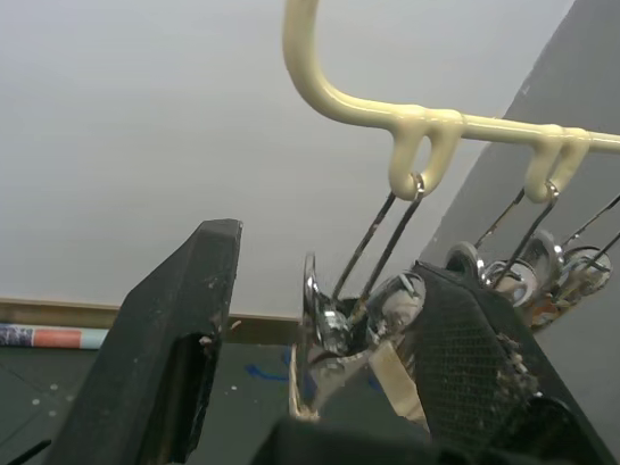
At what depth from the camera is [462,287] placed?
0.288 feet

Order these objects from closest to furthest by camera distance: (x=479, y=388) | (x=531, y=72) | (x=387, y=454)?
(x=387, y=454), (x=479, y=388), (x=531, y=72)

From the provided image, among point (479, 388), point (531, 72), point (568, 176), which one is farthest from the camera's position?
point (531, 72)

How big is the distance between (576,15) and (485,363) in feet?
3.20

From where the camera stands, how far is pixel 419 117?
0.412 feet

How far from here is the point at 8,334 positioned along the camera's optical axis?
884 mm

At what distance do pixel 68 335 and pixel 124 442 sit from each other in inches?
39.74

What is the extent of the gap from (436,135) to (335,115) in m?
0.03

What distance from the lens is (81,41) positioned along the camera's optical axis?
0.67 m

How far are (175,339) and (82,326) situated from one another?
1013 mm

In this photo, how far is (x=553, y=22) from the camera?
34.97 inches

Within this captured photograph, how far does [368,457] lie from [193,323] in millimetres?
32

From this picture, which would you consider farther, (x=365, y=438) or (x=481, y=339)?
(x=481, y=339)

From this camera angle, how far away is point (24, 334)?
2.937 feet

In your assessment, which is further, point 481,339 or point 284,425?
point 481,339

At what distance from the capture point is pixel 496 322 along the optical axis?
0.08 meters

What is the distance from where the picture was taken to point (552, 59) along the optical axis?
872 millimetres

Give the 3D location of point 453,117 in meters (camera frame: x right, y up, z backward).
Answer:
(0.041, 0.033, -0.130)

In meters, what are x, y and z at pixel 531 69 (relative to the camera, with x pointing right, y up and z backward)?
(0.457, 0.335, -0.933)

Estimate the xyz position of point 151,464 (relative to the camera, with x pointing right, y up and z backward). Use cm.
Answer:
(-2.6, -3.8, -7.2)

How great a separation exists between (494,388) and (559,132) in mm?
112

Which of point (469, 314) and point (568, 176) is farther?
point (568, 176)

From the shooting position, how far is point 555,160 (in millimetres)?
160
